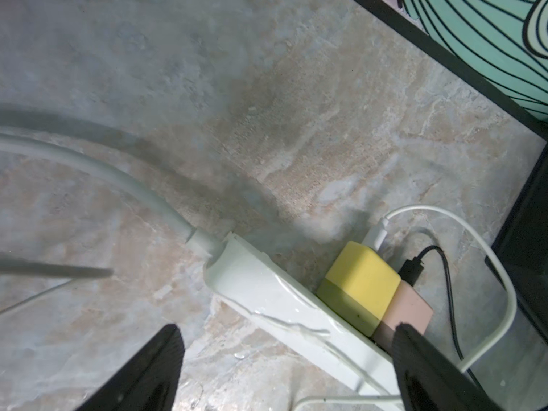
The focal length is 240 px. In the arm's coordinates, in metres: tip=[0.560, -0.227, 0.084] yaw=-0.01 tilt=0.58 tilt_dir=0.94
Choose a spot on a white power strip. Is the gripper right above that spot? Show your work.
White power strip: pixel (254, 286)
Going straight down, the gripper lands at: (265, 304)
Offset right in the picture ≈ -0.005 m
Offset up in the picture ≈ 0.009 m
Picture right, in the arm's axes = (cos(yaw), sin(yaw)) = (cos(-0.01), sin(-0.01)) = (1.000, -0.010)
Picture up, in the arm's axes = (-sin(yaw), cos(yaw)) = (0.010, 1.000)
Move = offset right · picture right + offset up · picture up = -0.005 · (1.000, -0.010) + 0.009 · (0.010, 1.000) = (-0.005, 0.009) m
Target = tip + move = (0.560, -0.227) + (-0.005, 0.009) = (0.555, -0.218) m
Length of the move = √((-0.005)² + 0.009²) = 0.010 m
Lined up (within 0.02 m)? 0.010 < 0.02, so yes
